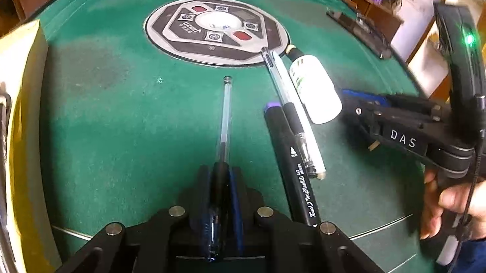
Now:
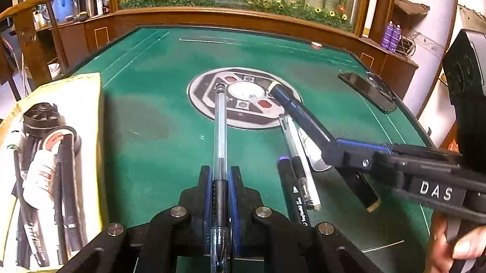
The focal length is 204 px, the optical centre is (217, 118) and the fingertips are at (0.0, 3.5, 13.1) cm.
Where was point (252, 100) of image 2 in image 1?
[226, 31]
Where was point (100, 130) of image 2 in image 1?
[32, 89]
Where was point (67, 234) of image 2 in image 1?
[8, 238]
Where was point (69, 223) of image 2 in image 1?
[5, 224]
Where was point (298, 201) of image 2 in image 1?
[298, 170]
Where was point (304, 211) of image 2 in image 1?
[306, 181]
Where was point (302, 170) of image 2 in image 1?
[299, 122]
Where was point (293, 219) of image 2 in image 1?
[291, 186]
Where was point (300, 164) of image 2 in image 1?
[295, 114]
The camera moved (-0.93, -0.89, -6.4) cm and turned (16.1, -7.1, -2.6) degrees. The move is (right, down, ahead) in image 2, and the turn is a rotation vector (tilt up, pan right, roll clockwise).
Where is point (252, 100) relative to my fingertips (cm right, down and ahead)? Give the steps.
Same point in image 1: (226, 31)
Lens distortion: small
Without the rotation = (226, 31) rotated by (-16.1, 7.1, 2.6) degrees = (253, 93)
Shift in y = 93 - 100 = -7 px, too small to triangulate
Depth by eye ≈ 32.3 cm
Right of the camera ≈ 5.6 cm
Down from the camera ≈ -3.0 cm
From the fingertips = (right, down, depth) - fingertips = (5.6, -3.0, 32.3) - (0.0, 3.5, 13.1) = (5.6, -6.5, 19.2) cm
Between the fingers? no
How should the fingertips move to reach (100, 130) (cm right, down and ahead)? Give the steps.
Same point in image 1: (32, 89)
Lens distortion: too large to triangulate
Depth by eye ≈ 20.6 cm
Right of the camera ≈ -13.5 cm
Down from the camera ≈ 1.3 cm
From the fingertips = (right, down, depth) - fingertips = (-13.5, 1.3, 20.6) - (0.0, 3.5, 13.1) = (-13.5, -2.2, 7.5) cm
Between the fingers? no
